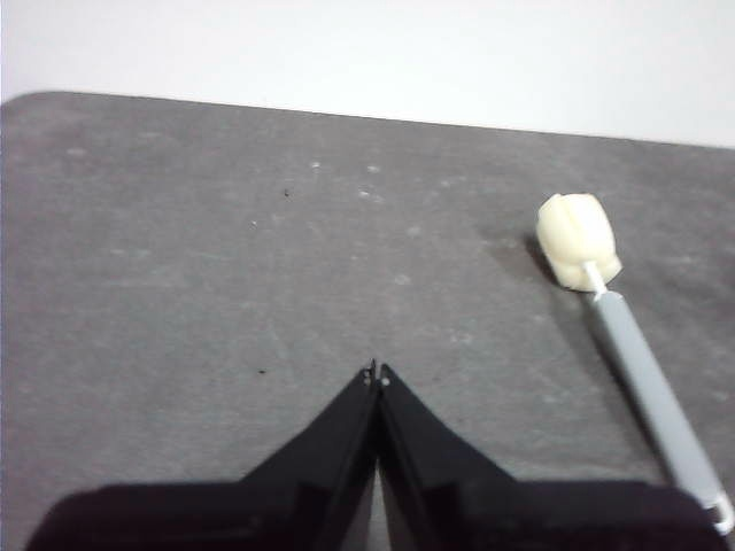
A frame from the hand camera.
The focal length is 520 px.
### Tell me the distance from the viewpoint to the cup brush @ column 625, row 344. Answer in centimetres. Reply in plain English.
Along the camera's viewing axis, the cup brush @ column 625, row 344 is 32.5 centimetres out.

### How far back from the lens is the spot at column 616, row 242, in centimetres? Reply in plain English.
The spot at column 616, row 242 lies at roughly 50.3 centimetres from the camera.

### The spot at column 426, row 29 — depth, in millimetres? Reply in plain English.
The estimated depth of the spot at column 426, row 29 from the camera is 675 millimetres.

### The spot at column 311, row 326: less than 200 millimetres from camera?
No

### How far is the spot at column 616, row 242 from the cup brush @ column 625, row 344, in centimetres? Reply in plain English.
The straight-line distance between the spot at column 616, row 242 and the cup brush @ column 625, row 344 is 20.8 centimetres.

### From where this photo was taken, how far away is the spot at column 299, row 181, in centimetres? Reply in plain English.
Seen from the camera, the spot at column 299, row 181 lies at a depth of 53.1 centimetres.

